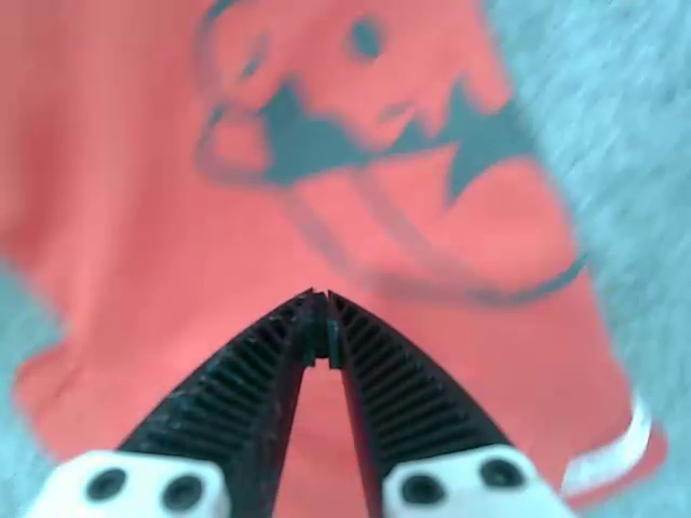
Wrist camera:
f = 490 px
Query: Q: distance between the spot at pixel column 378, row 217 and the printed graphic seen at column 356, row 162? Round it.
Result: The distance of the spot at pixel column 378, row 217 from the printed graphic seen at column 356, row 162 is about 2 cm.
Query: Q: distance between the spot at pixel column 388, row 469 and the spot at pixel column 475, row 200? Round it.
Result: The distance of the spot at pixel column 388, row 469 from the spot at pixel column 475, row 200 is about 9 cm.
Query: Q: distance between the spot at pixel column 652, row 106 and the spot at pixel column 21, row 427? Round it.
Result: The distance of the spot at pixel column 652, row 106 from the spot at pixel column 21, row 427 is about 24 cm.
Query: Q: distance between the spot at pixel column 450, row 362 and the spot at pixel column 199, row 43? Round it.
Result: The distance of the spot at pixel column 450, row 362 from the spot at pixel column 199, row 43 is about 13 cm.
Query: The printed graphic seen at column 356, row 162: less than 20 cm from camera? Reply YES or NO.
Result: YES
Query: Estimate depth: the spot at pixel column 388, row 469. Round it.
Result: In camera coordinates, the spot at pixel column 388, row 469 has a depth of 8 cm.
